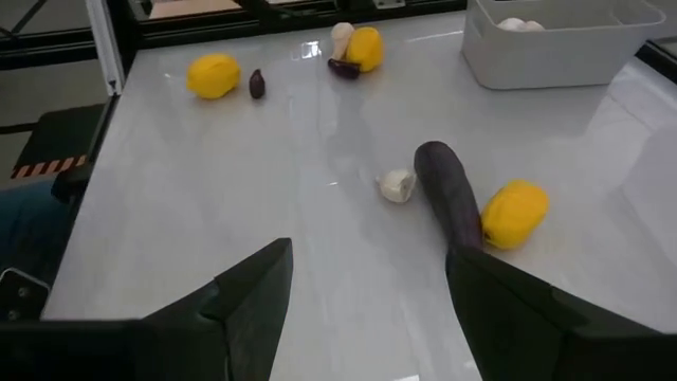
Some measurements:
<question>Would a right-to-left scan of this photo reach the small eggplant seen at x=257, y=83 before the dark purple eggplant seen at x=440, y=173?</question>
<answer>No</answer>
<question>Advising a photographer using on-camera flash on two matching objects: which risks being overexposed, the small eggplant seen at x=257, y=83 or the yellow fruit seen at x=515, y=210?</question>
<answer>The yellow fruit</answer>
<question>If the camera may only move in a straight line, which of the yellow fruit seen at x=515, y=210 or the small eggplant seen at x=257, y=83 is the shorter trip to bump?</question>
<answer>The yellow fruit</answer>
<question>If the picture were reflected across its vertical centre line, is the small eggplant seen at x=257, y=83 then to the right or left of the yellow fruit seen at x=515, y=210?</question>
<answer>Right</answer>
